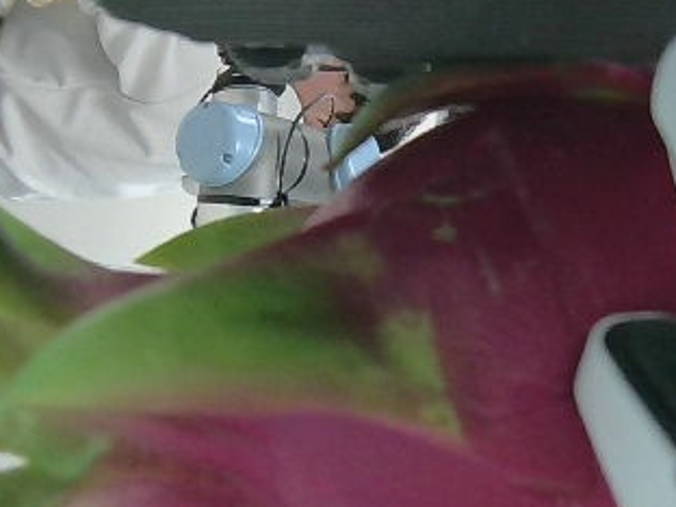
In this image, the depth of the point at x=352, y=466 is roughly 0.11 m.
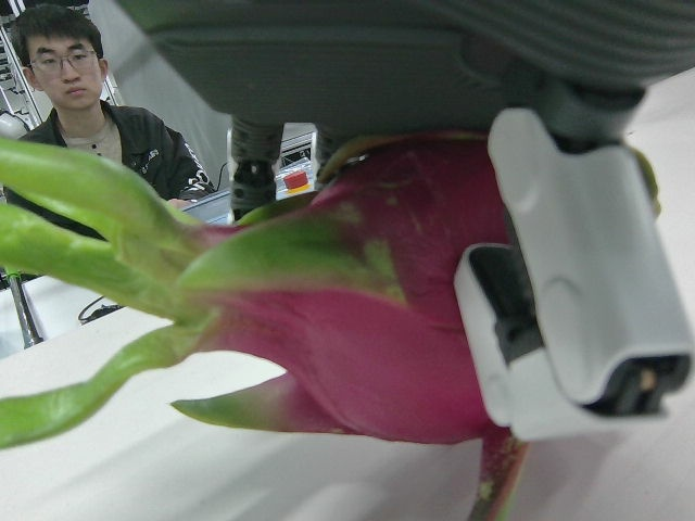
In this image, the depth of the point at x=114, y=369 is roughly 0.14 m.
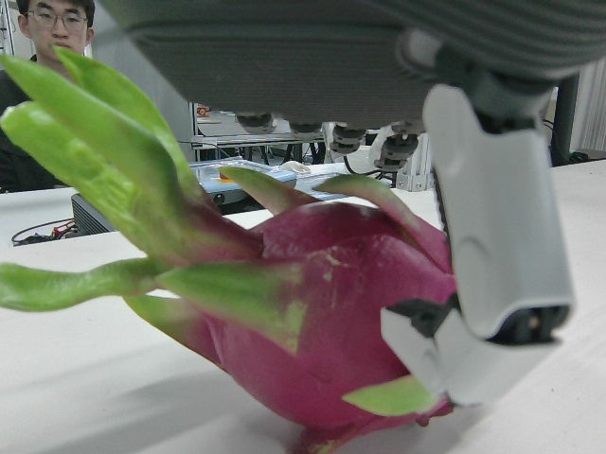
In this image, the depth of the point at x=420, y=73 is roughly 0.08 m.
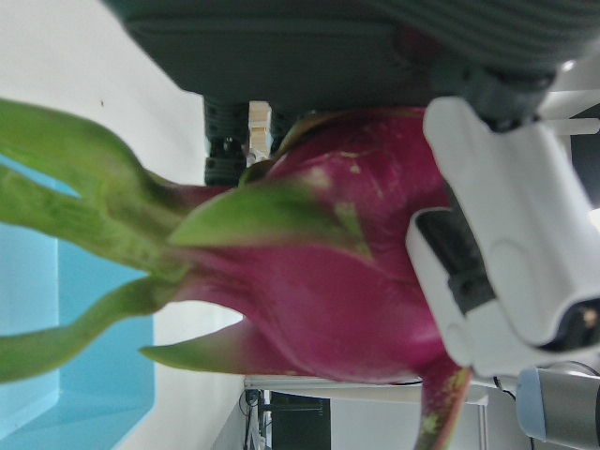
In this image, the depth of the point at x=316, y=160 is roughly 0.11 m.
